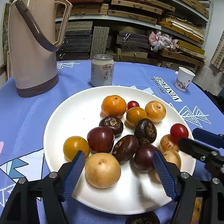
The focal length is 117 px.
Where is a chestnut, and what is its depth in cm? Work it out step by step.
Location: (125, 148)
Endpoints: (119, 140), (133, 156)
Apparent span = sqrt((133 - 119)^2 + (156 - 140)^2) = 21 px
True span: about 2.8 cm
Depth = focal length * true span / apparent span = 117 * 2.8 / 21 = 15.6 cm
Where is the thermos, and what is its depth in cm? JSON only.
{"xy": [33, 43], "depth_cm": 17.3}
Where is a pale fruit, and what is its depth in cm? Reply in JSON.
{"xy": [102, 170], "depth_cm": 11.9}
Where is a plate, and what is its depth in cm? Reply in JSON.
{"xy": [73, 113], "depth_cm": 21.3}
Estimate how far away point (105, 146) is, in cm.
15.1
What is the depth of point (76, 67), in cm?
40.7
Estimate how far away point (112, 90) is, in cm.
26.6
